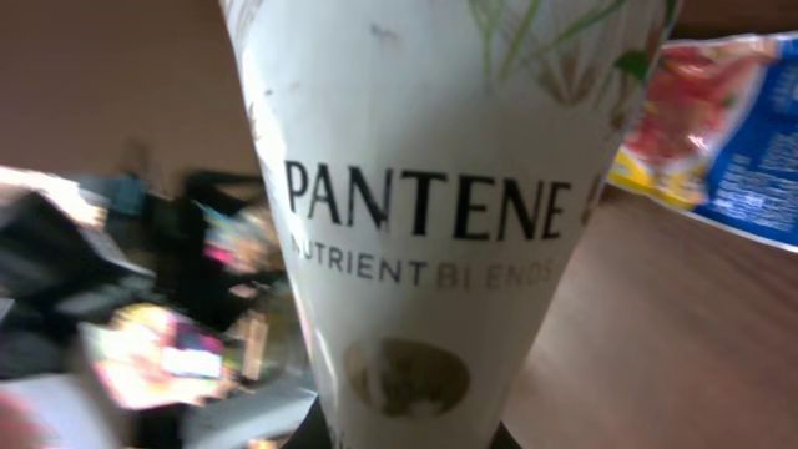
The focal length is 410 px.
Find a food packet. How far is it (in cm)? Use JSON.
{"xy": [707, 155], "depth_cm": 29.7}
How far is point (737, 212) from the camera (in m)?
0.280
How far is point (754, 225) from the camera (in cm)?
27.2
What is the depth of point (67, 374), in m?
0.366
